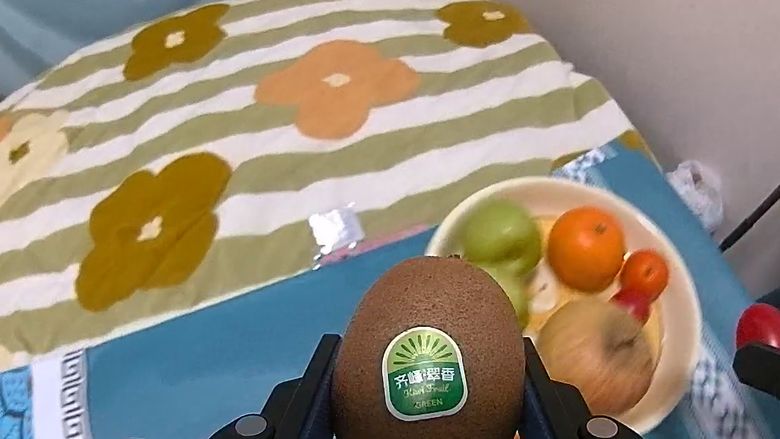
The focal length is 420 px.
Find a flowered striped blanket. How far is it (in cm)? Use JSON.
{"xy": [157, 178], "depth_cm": 55.7}
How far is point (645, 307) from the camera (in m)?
0.26
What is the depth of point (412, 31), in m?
0.83
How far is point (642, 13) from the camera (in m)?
0.75
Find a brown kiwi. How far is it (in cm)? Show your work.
Position in the image: (436, 318)
Endpoints: (336, 366), (523, 384)
Apparent size = √((523 − 336)² + (384 − 366)²) = 188 px
Real size ≈ 4.4 cm
Depth = focal length × real size / apparent size = 420 × 4.4 / 188 = 9.8 cm
